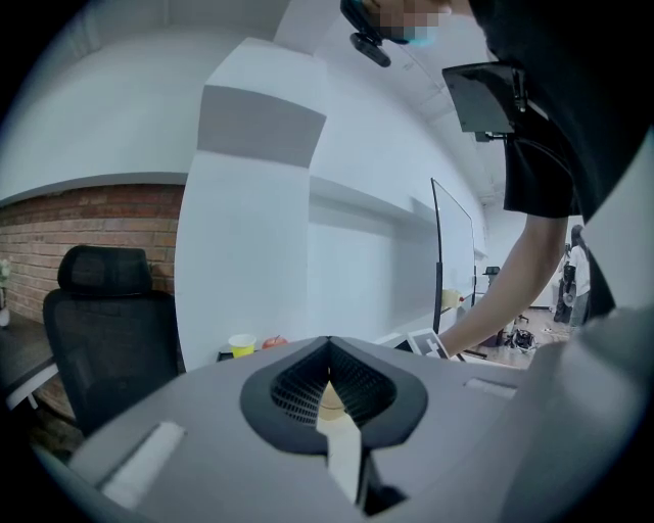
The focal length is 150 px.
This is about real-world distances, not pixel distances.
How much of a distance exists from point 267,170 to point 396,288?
1054 mm

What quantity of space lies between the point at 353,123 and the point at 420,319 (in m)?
1.592

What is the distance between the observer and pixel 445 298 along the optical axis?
78.1 centimetres

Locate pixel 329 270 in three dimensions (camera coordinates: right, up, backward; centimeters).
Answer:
(1.4, -5.1, -79.1)

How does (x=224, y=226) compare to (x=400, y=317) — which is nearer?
(x=224, y=226)

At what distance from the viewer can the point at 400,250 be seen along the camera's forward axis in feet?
3.535

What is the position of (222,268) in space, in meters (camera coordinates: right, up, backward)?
(-0.303, -0.023, -0.398)

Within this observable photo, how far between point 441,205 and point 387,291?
71.2 centimetres

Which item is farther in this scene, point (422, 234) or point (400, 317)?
point (422, 234)

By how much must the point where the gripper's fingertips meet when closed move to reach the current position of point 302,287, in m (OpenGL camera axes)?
(-0.089, -0.039, -0.403)

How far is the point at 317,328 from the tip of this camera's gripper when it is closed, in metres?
0.704

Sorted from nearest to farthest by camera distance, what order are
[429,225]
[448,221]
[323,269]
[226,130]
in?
[226,130] < [323,269] < [448,221] < [429,225]

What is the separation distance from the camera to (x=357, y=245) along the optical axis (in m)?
0.882

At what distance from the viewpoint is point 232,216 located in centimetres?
41.3

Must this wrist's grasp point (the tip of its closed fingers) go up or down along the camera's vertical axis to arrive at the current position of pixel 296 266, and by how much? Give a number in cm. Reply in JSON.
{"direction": "up", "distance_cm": 3.4}

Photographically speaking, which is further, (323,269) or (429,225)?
(429,225)

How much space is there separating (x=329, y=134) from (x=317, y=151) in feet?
0.529

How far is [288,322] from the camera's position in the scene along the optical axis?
483mm

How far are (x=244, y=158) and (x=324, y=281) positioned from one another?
0.625 m

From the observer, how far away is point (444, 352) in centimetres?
15.4

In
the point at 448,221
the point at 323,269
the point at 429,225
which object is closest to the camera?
the point at 323,269

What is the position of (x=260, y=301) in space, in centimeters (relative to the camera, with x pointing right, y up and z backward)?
(-20.5, -12.8, -44.4)

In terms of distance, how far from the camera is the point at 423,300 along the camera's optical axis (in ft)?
4.058

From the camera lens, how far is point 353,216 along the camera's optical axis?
2.878 ft

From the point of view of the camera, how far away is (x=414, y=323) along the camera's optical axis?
46.02 inches

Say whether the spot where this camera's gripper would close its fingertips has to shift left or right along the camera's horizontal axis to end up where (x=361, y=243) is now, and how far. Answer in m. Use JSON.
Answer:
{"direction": "right", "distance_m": 0.196}

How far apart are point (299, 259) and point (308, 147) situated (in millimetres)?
405
